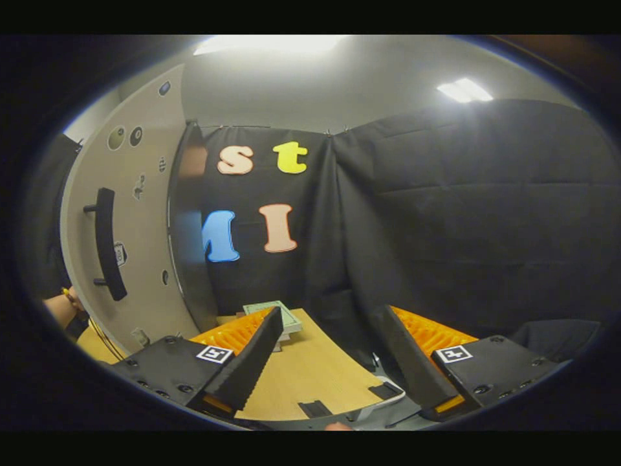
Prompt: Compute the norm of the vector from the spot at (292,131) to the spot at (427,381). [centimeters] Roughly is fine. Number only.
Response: 125

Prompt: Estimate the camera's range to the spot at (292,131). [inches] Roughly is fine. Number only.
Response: 42

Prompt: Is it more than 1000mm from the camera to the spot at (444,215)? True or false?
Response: False.

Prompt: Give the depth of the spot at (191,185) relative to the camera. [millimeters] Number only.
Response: 501

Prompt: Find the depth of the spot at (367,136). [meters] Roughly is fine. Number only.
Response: 0.88

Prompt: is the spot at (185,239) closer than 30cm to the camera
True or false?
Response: False.

